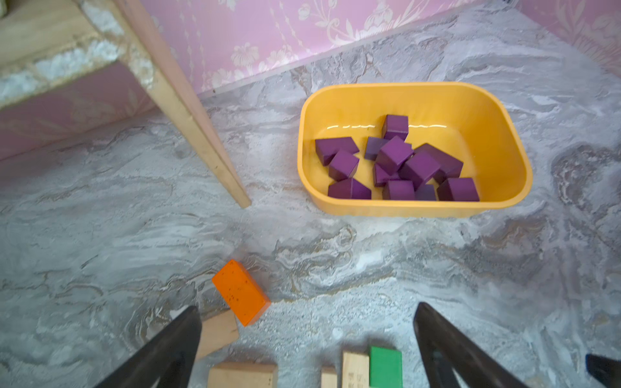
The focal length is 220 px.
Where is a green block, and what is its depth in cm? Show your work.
Position in the image: (385, 362)
Edges: (369, 367), (401, 367)
Size in pixels = 401 - 369 = 32 px
Real size ≈ 3.0 cm
Distance = focal length * real size / size in pixels = 220 * 3.0 / 32 = 20.6 cm
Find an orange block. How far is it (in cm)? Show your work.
Position in the image: (246, 299)
Edges: (222, 268), (259, 316)
Size in pixels = sqrt((259 - 222)^2 + (316 - 268)^2) = 61 px
Real size ≈ 6.2 cm
Distance = focal length * real size / size in pixels = 220 * 6.2 / 61 = 22.4 cm
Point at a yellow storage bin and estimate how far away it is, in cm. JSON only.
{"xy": [460, 119], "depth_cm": 30.8}
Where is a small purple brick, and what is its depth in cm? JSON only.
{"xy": [458, 189], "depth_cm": 25.6}
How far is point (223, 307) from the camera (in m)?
0.248
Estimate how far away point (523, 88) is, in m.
0.357
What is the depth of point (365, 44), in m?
0.429
